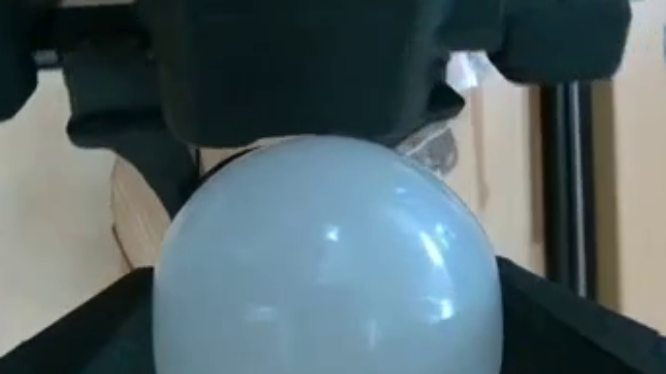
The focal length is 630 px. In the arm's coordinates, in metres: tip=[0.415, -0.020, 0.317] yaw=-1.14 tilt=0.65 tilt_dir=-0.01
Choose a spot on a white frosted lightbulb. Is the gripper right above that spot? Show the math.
White frosted lightbulb: pixel (326, 322)
Where the gripper would land: (342, 295)
Gap right in the image: about -0.010 m
Gap up in the image: about -0.005 m
Image right, in the arm's axes = (cos(yaw), sin(yaw)) = (cos(-1.14), sin(-1.14)) = (0.418, -0.909)
Image up, in the arm's axes = (-sin(yaw), cos(yaw)) = (0.909, 0.418)
Move = gap right * image right + gap up * image up = -0.010 * (0.418, -0.909) + (-0.005) * (0.909, 0.418) = (-0.009, 0.007) m
Target = tip + move = (0.415, -0.020) + (-0.009, 0.007) = (0.406, -0.013) m
Length of the move = sqrt((-0.009)^2 + 0.007^2) = 0.011 m
Lined up (within 0.02 m)? 0.011 < 0.02, so yes
